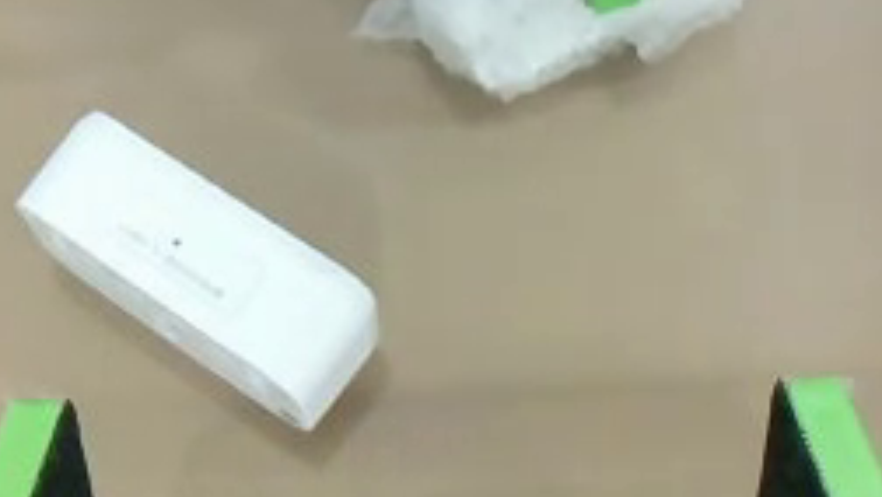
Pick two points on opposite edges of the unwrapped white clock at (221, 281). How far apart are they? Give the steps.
Actual span ~ 13.9 cm
Endpoints: (46, 158), (356, 375)
Span in pixels = sqrt((356 - 46)**2 + (375 - 158)**2) = 378 px
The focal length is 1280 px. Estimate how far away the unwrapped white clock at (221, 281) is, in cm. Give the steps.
Depth = focal length * actual span / span in pixels = 1280 * 13.9 / 378 = 47.1 cm
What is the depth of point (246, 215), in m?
0.449
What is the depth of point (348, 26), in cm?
57.8
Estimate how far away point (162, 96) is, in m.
0.557
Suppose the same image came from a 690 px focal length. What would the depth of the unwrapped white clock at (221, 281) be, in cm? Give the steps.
Depth = focal length * actual span / span in pixels = 690 * 13.9 / 378 = 25.4 cm
